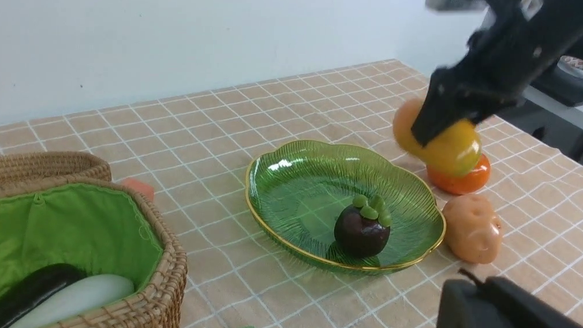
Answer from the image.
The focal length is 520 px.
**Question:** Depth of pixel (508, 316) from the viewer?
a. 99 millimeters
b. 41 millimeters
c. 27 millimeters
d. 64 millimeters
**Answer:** a. 99 millimeters

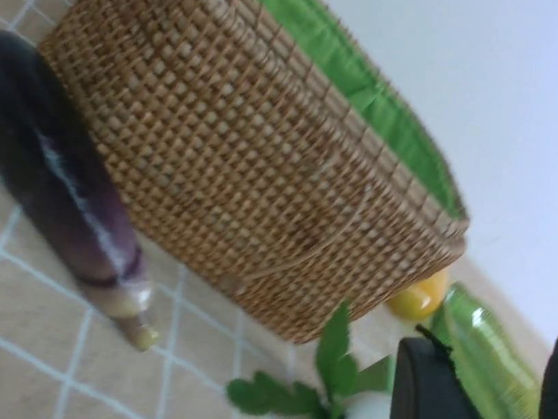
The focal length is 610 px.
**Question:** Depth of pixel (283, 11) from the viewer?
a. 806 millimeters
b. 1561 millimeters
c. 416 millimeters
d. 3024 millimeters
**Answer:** c. 416 millimeters

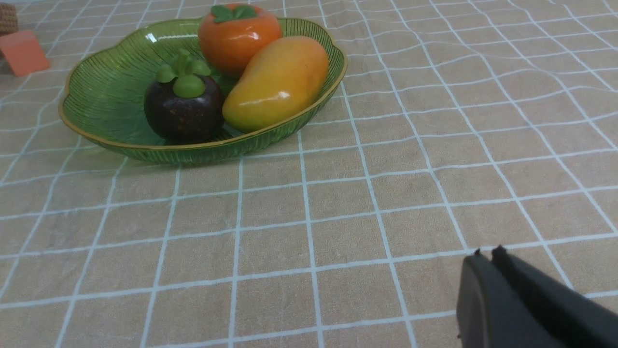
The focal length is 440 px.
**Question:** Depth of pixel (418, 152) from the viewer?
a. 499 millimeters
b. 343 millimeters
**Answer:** b. 343 millimeters

